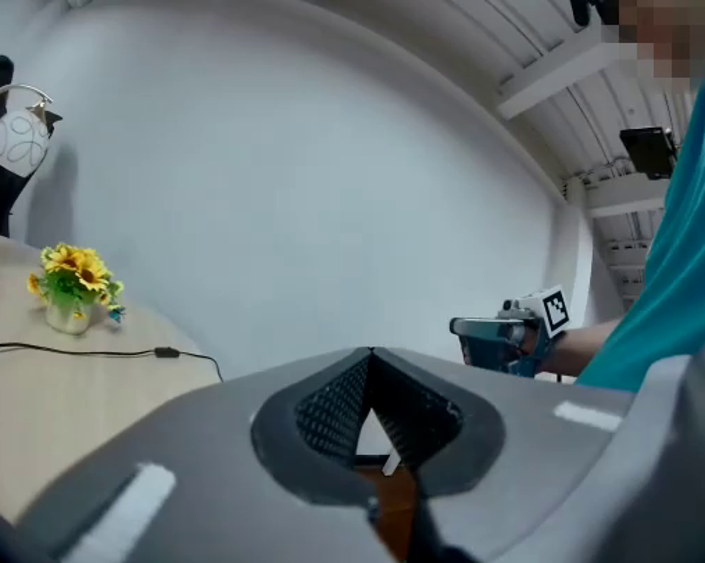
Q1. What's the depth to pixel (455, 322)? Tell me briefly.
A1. Somewhere near 0.299 meters.

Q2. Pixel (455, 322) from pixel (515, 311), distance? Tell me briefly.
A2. Around 0.151 meters, point to point.

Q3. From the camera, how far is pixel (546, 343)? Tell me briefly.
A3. Around 0.283 meters.

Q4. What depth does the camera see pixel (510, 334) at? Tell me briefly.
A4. Around 0.303 meters.

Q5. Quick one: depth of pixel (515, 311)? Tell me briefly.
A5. Around 0.334 meters.

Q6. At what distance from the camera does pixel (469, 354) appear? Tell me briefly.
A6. 0.323 meters, roughly.

